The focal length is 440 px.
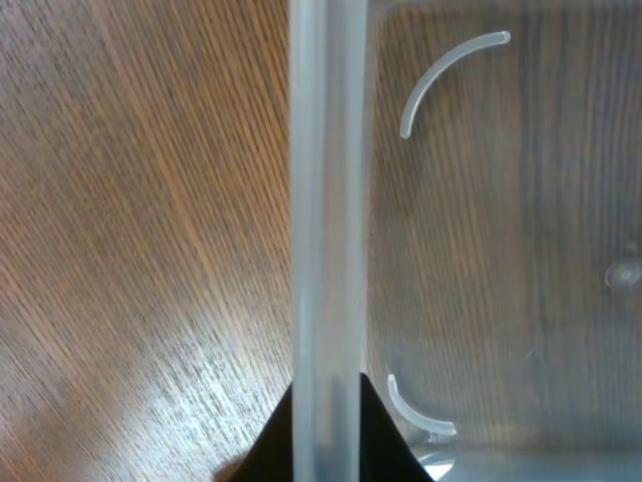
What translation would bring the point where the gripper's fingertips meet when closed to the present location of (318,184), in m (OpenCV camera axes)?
(-0.002, -0.052, 0.047)

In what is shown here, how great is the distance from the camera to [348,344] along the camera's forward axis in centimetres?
16.3

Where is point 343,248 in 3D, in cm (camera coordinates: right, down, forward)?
(0.8, 0.3, 15.0)

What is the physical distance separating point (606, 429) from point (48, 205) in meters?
0.229

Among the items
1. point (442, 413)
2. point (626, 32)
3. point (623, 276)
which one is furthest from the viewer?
point (442, 413)

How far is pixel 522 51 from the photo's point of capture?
0.121 metres

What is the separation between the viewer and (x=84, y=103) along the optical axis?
136 mm

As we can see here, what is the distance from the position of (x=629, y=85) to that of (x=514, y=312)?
80mm

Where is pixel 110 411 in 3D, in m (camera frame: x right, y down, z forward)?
(-0.090, 0.073, 0.187)

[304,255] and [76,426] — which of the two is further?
[76,426]

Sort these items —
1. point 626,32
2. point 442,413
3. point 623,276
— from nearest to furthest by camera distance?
point 626,32, point 623,276, point 442,413

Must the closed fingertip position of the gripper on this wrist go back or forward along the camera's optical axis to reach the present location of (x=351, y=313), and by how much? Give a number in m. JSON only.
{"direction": "forward", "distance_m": 0.063}

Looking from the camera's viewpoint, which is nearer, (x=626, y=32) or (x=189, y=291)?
(x=626, y=32)

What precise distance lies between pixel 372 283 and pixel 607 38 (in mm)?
101

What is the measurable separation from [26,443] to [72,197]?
5.03 inches

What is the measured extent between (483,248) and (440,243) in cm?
1.5

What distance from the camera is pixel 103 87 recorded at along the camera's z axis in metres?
0.134

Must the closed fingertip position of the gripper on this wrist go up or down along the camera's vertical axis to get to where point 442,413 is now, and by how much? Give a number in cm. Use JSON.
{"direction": "down", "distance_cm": 3.6}

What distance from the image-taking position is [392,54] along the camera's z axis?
0.122m

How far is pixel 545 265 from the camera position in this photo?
5.76 inches

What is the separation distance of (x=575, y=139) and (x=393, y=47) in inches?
2.45

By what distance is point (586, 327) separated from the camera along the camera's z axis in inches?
6.08

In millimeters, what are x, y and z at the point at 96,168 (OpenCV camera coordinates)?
(-73, -24, 144)

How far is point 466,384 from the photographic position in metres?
0.168

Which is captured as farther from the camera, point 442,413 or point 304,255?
point 442,413

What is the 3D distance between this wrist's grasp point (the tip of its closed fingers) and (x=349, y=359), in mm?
72

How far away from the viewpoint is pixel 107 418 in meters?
0.189
